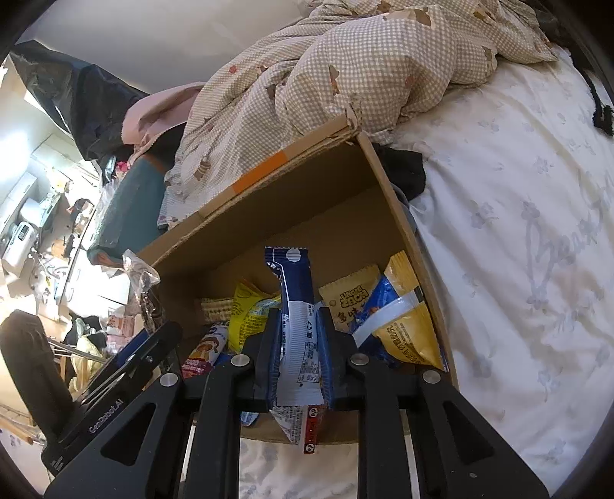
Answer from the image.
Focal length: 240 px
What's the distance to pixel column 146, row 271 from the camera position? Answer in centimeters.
Looks like 15.6 cm.
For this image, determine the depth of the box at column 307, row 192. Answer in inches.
Around 6.9 in.
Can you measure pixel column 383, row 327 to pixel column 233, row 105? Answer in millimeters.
It's about 564 mm.
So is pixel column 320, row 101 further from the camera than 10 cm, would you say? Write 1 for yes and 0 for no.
1
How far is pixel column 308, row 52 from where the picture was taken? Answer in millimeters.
Its depth is about 275 mm.
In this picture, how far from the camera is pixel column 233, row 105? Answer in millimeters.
I'd estimate 469 mm.
